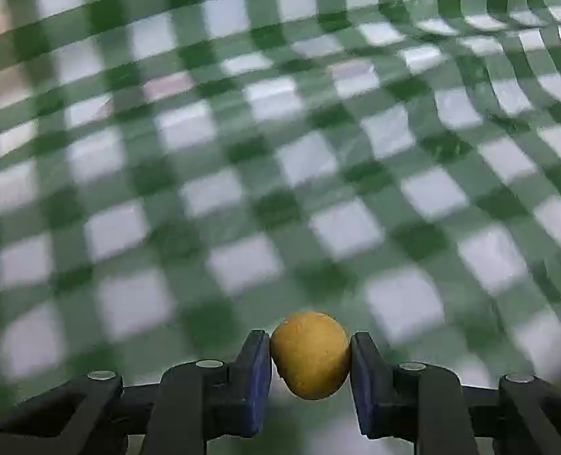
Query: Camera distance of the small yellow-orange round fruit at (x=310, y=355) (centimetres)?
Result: about 12.7 cm
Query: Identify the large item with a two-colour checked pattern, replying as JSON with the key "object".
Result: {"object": "cloth"}
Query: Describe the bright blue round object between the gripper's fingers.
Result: The round object between the gripper's fingers is yellow-brown, not blue.
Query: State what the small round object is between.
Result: The black gripper fingers
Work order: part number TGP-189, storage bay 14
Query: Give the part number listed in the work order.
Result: TGP-189
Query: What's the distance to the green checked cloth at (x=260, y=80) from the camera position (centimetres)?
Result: about 33.9 cm
